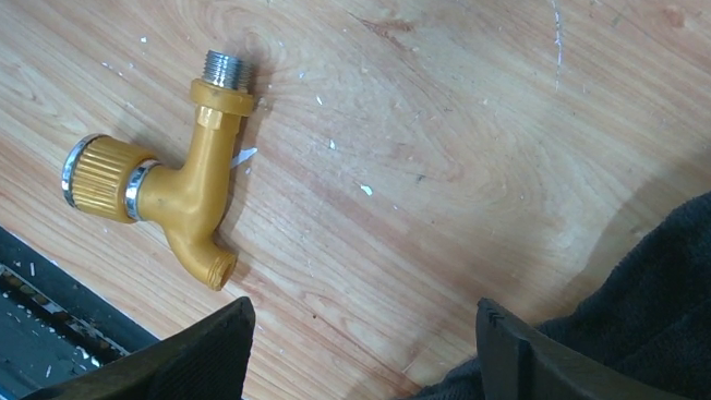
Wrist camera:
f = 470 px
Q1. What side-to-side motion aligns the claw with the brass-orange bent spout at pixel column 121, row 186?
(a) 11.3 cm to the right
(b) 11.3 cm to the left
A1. b

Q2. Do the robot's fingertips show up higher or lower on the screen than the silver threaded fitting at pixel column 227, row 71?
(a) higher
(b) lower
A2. b

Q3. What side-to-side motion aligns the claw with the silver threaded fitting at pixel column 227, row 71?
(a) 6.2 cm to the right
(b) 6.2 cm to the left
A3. b

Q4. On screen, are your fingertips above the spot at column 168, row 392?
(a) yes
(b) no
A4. a

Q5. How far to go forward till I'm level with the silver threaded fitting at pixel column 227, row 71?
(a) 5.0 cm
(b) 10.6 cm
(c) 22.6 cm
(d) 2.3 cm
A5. b

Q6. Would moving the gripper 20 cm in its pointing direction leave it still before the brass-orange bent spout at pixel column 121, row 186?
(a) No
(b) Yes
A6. a

